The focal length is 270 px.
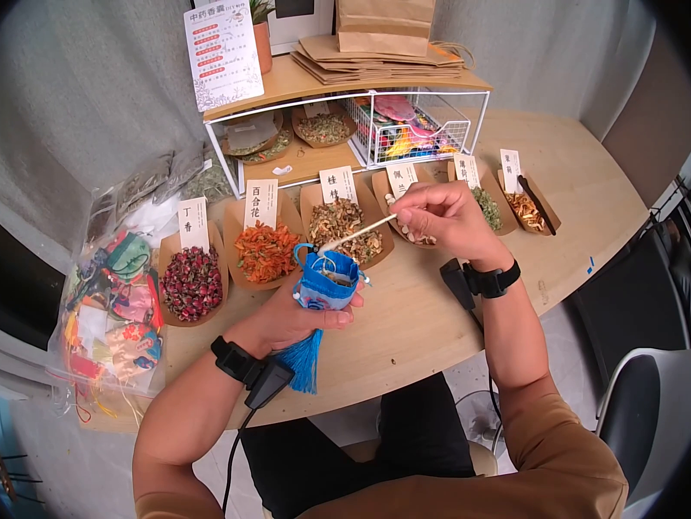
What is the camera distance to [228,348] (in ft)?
0.884

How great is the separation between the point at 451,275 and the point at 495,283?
0.062 meters

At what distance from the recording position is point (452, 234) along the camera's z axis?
0.254 metres

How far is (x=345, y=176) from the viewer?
436mm

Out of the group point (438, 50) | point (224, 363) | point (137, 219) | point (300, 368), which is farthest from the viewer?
point (137, 219)

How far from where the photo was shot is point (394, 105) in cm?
49.3

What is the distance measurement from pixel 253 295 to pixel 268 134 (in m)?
0.275

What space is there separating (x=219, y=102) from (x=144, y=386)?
0.432 metres

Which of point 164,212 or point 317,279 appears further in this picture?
point 164,212

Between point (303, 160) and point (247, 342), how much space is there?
0.341m

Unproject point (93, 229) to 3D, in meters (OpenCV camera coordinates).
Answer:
(-0.530, -0.064, 0.365)

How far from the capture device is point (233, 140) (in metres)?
0.434

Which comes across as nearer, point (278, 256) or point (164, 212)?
point (278, 256)

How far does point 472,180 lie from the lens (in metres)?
0.473

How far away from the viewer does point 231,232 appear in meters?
0.389

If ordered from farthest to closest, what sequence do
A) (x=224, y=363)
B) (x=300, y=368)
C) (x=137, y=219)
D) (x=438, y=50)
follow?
(x=137, y=219)
(x=438, y=50)
(x=300, y=368)
(x=224, y=363)

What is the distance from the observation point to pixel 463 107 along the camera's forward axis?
0.607 metres

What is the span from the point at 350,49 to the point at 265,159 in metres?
0.254

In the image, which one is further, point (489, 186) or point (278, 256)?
point (489, 186)

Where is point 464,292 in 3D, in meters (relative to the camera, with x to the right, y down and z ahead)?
(0.159, 0.044, 0.326)

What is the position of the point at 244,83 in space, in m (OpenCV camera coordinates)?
(-0.138, -0.249, 0.294)

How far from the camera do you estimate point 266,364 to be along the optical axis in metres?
0.283

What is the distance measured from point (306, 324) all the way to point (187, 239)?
10.48 inches
